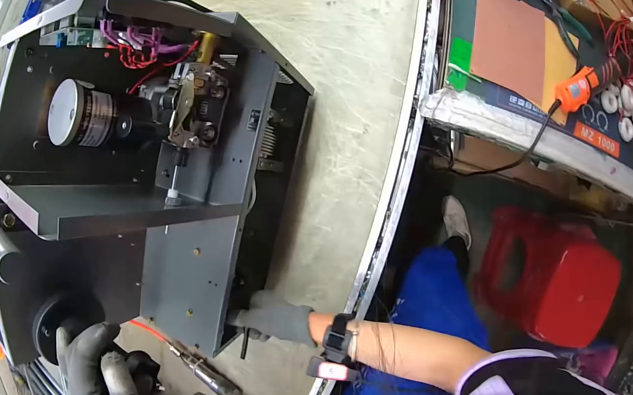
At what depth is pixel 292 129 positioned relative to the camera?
491mm

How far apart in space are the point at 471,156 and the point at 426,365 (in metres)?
0.644

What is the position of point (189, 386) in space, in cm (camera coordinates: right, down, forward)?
(-31.8, 50.7, 64.1)

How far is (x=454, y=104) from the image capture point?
1.387 feet

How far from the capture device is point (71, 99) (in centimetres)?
18.3

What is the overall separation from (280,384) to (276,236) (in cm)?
33.2

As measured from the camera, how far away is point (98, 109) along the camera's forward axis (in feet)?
0.671

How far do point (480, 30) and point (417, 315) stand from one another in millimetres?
541

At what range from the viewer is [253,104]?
1.118 ft

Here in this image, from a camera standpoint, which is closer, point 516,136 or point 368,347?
point 368,347

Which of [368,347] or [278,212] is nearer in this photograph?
[368,347]

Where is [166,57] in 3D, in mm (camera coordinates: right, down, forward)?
(-188, -181, 326)

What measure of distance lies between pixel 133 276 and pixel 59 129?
26.0 cm

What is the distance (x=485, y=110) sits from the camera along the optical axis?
417mm

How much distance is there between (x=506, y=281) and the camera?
788 mm

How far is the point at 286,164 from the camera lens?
0.502m

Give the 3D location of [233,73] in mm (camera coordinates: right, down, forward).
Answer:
(-99, -154, 343)

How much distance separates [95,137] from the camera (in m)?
0.216

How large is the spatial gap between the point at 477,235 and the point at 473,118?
826mm

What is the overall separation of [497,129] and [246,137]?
1.251ft
